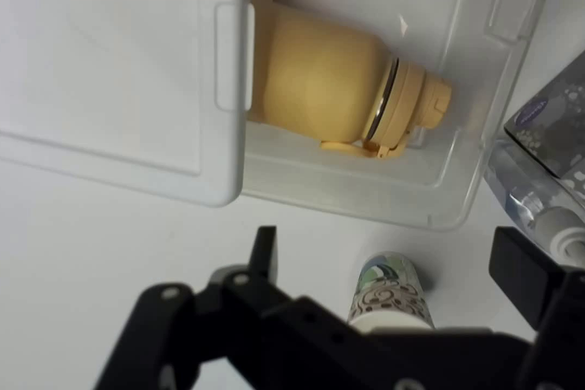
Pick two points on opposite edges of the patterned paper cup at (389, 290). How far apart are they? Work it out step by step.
Physical size ≈ 6.1 cm
Opposite edges: (354, 292), (423, 289)
Size in pixels = √((423 - 354)² + (292 - 289)²) = 69 px
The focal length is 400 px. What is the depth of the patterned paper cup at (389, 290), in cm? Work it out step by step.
Distance from the camera = focal length × physical size / size in pixels = 400 × 6.1 / 69 = 35.4 cm
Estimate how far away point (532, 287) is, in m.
0.132
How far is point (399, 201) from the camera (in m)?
0.387
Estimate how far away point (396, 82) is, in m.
0.275
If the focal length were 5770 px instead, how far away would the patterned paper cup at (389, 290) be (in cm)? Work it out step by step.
Distance from the camera = focal length × physical size / size in pixels = 5770 × 6.1 / 69 = 510.1 cm
